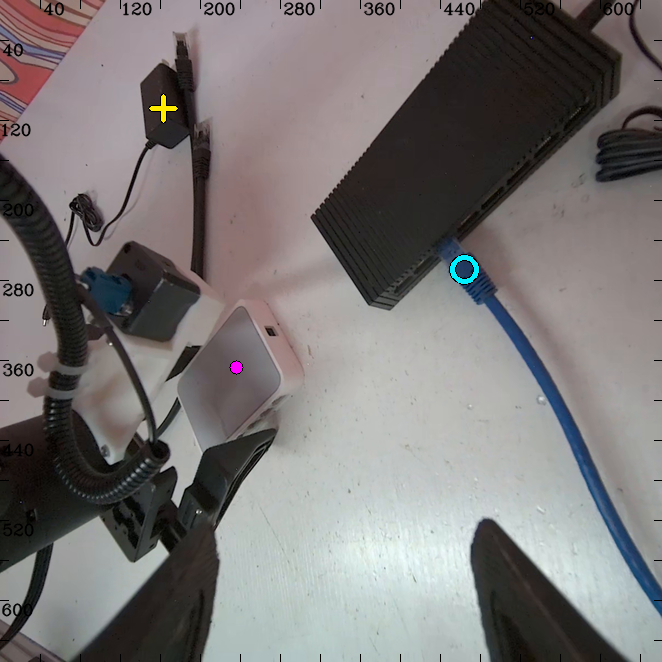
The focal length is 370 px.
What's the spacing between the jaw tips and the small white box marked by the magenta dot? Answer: Approx. 19.0 centimeters
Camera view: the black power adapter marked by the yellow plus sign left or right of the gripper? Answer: Left
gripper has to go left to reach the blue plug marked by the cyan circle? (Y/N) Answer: N
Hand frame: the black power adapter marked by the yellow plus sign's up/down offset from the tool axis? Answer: Up by 10.3 centimeters
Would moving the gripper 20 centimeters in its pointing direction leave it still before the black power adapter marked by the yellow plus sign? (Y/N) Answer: Y
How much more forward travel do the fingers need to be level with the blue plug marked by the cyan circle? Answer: Approx. 11.3 centimeters
